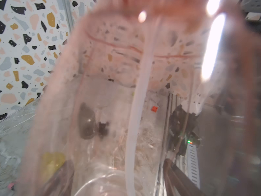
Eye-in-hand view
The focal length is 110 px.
From the camera, how far is the point at <25, 63> (mm)? A rough figure will do. Format: JSON
Answer: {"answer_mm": 523}
camera distance: the point at <10, 115> less than the point at <34, 70>? Format: JSON
Answer: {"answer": true}
Can you tell how far the point at <46, 11> is from the camera (mm)? A rough figure will do. Format: JSON
Answer: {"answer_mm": 583}
Give the depth of the point at <21, 92> relative to the camera. In mm, please. A rough figure will do. Format: JSON
Answer: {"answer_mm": 531}
Give me the range from the camera to the point at <63, 21>. In mm, please. A rough figure will do. Format: JSON
Answer: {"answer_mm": 688}
